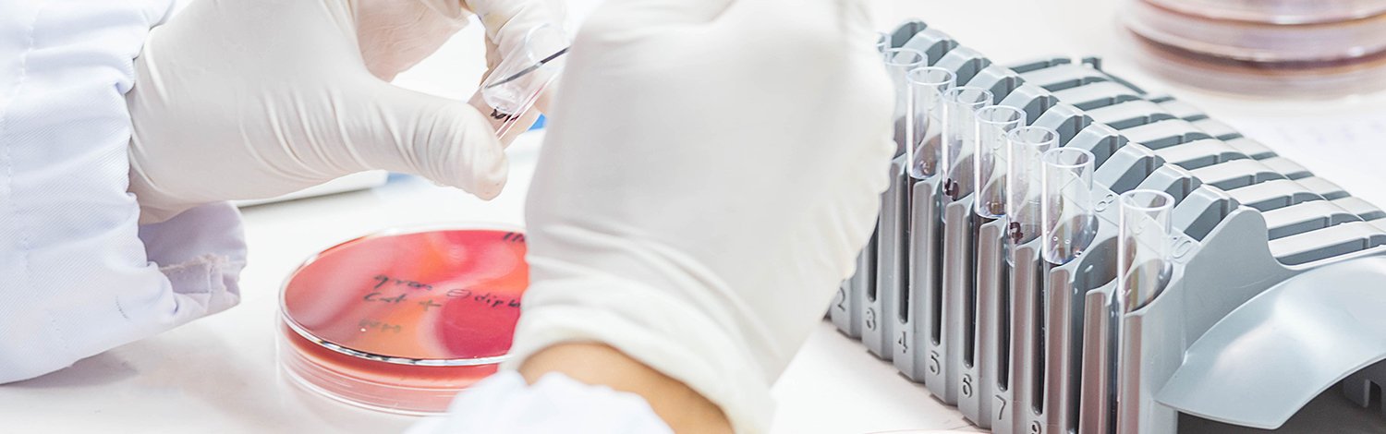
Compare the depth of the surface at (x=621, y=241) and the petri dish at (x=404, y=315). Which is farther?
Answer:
My answer is the petri dish at (x=404, y=315).
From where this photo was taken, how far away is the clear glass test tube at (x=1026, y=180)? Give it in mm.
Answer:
Close to 599 mm.
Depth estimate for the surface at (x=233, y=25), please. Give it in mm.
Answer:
Estimated at 612 mm.
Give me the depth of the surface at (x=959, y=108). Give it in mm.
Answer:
Maybe 623 mm.
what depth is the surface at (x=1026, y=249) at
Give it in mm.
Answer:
About 588 mm.
